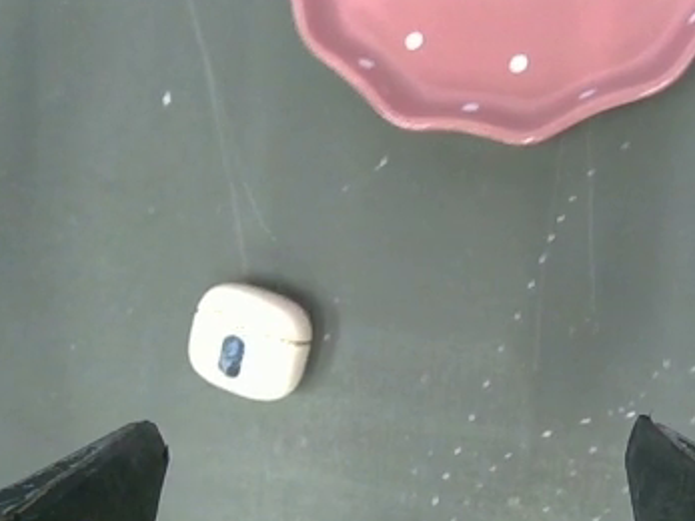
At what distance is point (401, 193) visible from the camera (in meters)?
0.329

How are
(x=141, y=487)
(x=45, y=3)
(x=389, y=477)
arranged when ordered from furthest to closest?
(x=45, y=3), (x=389, y=477), (x=141, y=487)

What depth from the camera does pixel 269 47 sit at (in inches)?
14.08

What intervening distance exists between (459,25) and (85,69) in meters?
0.191

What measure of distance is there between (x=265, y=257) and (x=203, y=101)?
0.256 feet

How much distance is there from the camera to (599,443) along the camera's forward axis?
291 mm

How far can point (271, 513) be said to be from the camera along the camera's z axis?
348mm

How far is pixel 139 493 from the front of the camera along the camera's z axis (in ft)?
0.445

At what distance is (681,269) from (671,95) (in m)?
0.065

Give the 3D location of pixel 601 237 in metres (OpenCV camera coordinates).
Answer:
(0.097, -0.009, 0.295)

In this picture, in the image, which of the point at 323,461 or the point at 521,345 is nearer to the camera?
the point at 521,345

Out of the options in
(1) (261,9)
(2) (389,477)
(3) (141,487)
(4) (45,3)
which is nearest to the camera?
(3) (141,487)

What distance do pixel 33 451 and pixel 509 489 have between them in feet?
0.811

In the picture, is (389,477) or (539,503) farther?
(389,477)

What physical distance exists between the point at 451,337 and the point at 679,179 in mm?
107

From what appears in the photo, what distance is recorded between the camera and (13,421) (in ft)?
1.353

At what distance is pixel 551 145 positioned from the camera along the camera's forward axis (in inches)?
11.98

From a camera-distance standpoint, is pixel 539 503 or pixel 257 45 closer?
pixel 539 503

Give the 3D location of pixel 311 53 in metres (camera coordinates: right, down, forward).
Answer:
(-0.015, -0.088, 0.349)

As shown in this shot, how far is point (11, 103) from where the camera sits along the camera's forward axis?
0.418 metres

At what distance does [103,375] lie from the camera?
38.9cm

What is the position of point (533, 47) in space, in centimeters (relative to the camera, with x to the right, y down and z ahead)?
(7.1, -8.0, 30.0)

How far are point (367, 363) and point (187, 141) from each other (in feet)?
0.440
